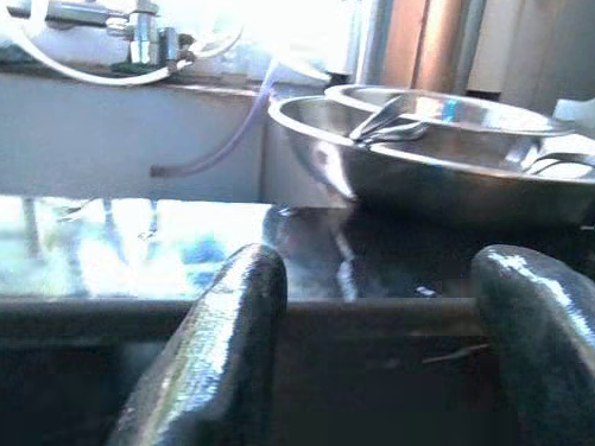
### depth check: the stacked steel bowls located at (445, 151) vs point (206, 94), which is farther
point (206, 94)

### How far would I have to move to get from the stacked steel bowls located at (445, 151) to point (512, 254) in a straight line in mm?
150 millimeters

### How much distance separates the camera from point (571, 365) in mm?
61 millimeters

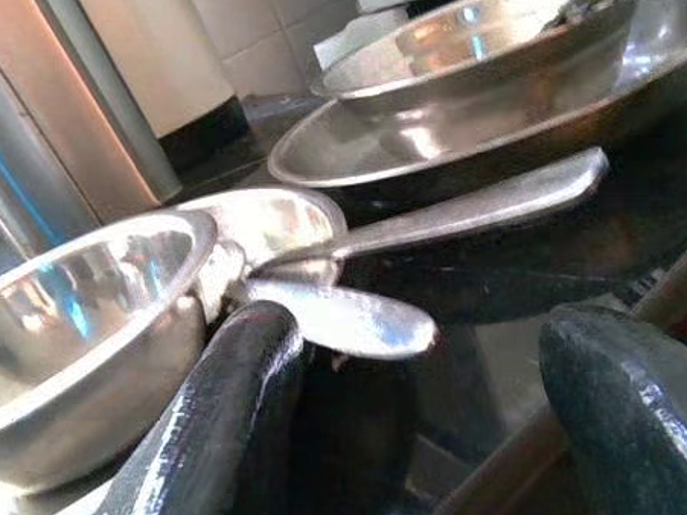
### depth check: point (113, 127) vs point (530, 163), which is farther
point (113, 127)

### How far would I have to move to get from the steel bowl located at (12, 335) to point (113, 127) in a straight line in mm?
189 millimeters

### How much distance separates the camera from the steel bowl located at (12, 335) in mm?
223 millimeters

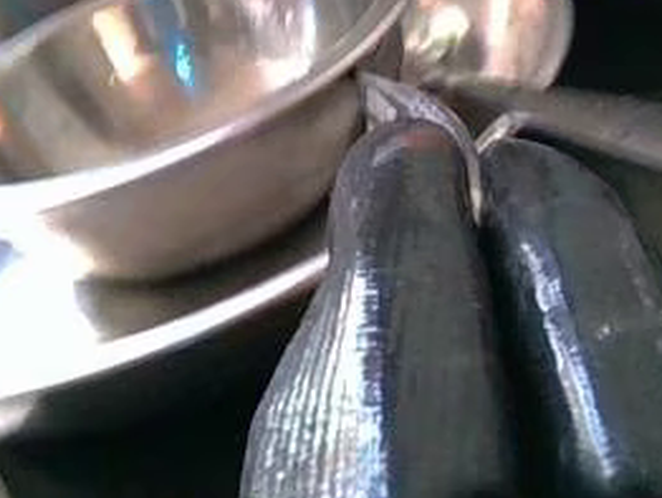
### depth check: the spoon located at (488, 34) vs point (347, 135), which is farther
the spoon located at (488, 34)

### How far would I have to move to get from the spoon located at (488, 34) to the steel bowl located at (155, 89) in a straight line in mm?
83 millimeters

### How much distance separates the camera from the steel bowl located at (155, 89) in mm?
247 millimeters

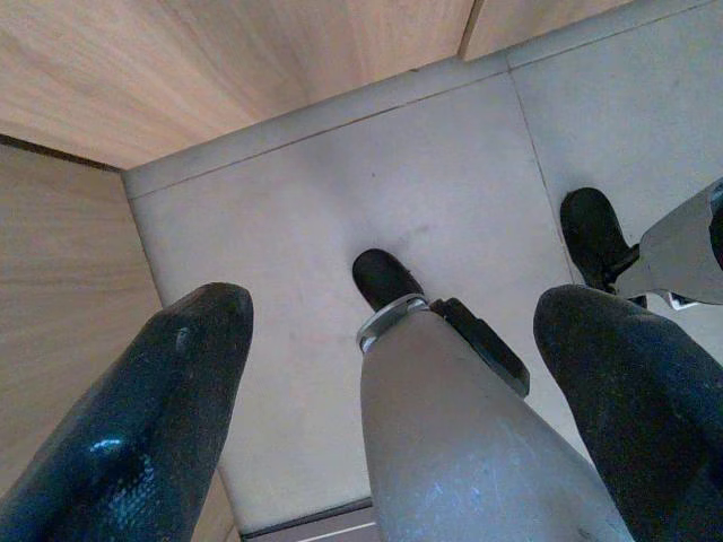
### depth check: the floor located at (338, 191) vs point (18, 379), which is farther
the floor located at (338, 191)

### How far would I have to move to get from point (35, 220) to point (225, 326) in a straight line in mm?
486 millimeters

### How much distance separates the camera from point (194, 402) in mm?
69 millimeters

